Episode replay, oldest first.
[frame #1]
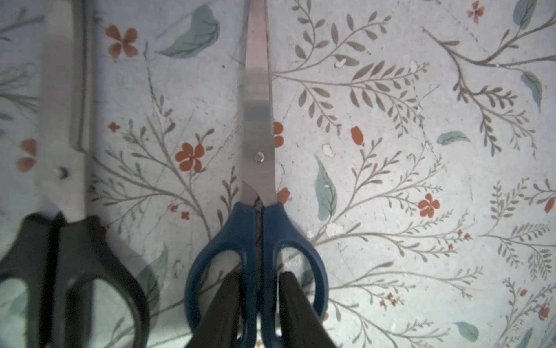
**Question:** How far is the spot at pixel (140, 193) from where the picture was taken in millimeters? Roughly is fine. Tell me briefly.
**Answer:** 85 mm.

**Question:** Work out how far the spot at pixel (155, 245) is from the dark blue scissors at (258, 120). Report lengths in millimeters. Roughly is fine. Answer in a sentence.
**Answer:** That's roughly 70 mm.

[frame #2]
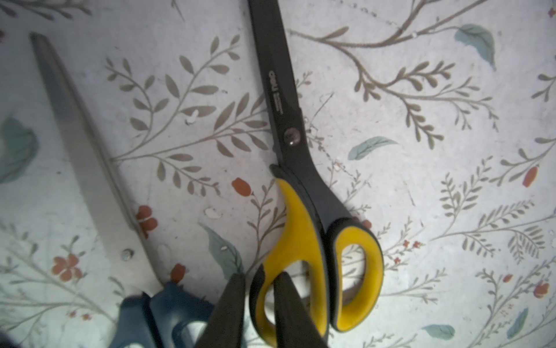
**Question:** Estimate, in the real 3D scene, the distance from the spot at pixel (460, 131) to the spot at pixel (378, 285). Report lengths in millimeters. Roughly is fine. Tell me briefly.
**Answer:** Around 78 mm.

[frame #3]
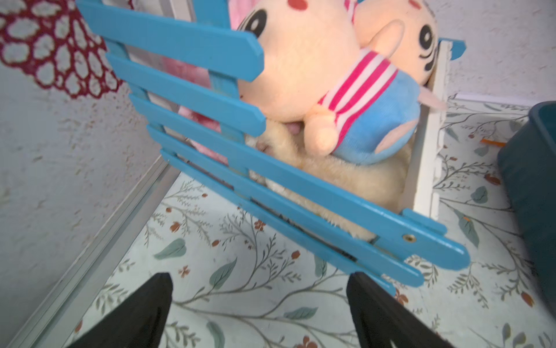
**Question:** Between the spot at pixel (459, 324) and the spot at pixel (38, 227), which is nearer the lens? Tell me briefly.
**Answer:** Looks like the spot at pixel (459, 324).

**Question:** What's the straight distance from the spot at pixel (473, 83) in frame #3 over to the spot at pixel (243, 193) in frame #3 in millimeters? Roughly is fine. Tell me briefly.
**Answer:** Approximately 474 mm.

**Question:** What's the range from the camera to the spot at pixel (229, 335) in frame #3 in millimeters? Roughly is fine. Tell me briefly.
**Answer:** Looks like 157 mm.

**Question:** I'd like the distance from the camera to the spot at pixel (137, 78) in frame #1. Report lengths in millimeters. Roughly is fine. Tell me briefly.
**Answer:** 80 mm.

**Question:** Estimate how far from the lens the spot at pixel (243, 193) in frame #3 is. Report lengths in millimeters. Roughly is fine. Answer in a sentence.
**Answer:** That's 199 mm.

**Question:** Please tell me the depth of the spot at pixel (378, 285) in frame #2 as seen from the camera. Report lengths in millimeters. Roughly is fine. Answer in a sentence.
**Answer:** That's 96 mm.

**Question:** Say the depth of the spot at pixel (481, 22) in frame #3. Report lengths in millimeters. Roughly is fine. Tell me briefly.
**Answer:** Maybe 315 mm.

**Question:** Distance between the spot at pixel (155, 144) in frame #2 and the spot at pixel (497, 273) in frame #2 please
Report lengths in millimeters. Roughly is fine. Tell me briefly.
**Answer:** Approximately 190 mm.

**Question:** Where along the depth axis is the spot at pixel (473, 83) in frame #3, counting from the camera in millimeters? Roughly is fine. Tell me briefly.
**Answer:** Around 362 mm.

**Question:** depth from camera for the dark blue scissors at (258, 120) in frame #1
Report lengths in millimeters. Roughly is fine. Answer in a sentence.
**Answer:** The camera is 90 mm from the dark blue scissors at (258, 120) in frame #1.

